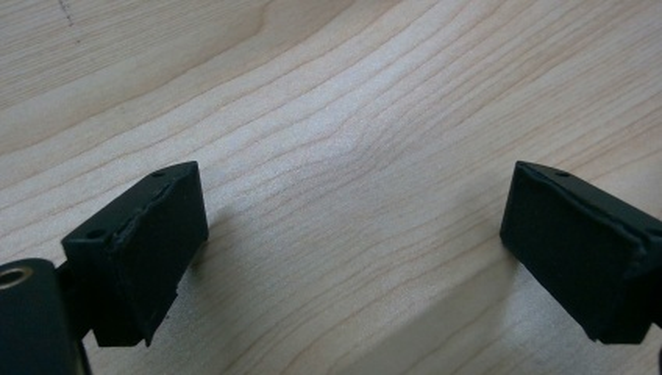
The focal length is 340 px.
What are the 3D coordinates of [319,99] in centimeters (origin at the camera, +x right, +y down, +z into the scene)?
(-0.4, -3.1, 11.7)

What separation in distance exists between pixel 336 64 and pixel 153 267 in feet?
0.30

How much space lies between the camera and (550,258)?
75 millimetres

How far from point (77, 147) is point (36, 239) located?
3.0 cm

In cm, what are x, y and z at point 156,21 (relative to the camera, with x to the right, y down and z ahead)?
(-6.8, -6.5, 13.1)

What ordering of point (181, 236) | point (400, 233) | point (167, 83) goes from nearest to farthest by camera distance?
point (181, 236) < point (400, 233) < point (167, 83)

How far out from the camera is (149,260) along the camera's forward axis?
0.07m

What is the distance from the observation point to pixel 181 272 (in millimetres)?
76

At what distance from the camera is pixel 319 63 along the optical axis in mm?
124

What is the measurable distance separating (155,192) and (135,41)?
0.09 metres

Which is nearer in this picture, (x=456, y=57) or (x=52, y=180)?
(x=52, y=180)

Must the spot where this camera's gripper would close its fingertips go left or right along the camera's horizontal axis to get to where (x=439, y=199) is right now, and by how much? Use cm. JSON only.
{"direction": "right", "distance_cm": 2.3}

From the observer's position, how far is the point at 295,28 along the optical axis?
0.13 m

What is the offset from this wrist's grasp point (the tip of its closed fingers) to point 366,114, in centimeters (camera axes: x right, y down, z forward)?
(0.2, -2.7, 0.3)

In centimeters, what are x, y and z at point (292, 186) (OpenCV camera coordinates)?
(-1.2, 0.0, 10.4)

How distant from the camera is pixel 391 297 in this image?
0.09 metres

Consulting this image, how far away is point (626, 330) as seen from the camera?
62 millimetres

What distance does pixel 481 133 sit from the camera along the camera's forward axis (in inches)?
4.42

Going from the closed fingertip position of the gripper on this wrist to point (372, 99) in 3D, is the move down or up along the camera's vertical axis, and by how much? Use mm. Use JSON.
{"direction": "up", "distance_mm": 33}

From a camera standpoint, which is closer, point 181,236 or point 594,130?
point 181,236

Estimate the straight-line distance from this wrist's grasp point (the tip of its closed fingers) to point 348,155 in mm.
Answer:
13

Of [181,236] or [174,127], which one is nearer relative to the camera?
[181,236]

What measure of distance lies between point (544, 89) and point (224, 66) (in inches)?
4.54

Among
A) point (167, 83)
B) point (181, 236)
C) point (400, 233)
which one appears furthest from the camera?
point (167, 83)

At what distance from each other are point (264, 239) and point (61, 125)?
0.263ft

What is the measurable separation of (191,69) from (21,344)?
0.330ft

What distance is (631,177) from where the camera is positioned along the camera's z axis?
106 mm
